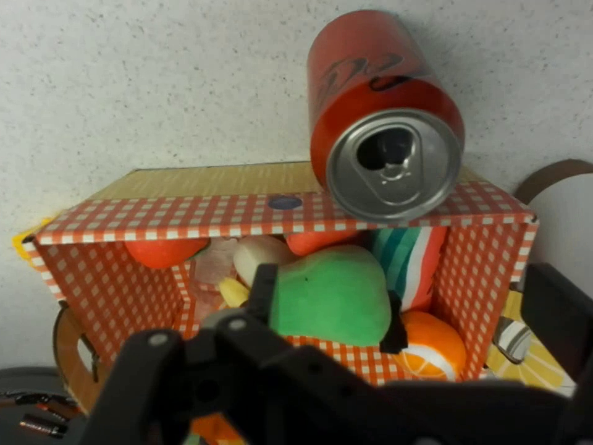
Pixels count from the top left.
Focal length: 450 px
How far is the checked basket located at (191, 218) away from the spot located at (435, 341)? In cm, please. Round it. Write numbers in words. Nineteen centimetres.
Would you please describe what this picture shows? A robot gripper's dark fingers are around a green object over a red-and-white checked container of colourful items, with an opened red drink can at its edge, all seen from above.
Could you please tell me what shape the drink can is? The drink can is cylindrical.
What's the range from the camera to the checked basket located at (191, 218)? In cm, please. Round it. Write numbers in words. Twenty-four centimetres.
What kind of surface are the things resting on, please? A pale, speckled surface.
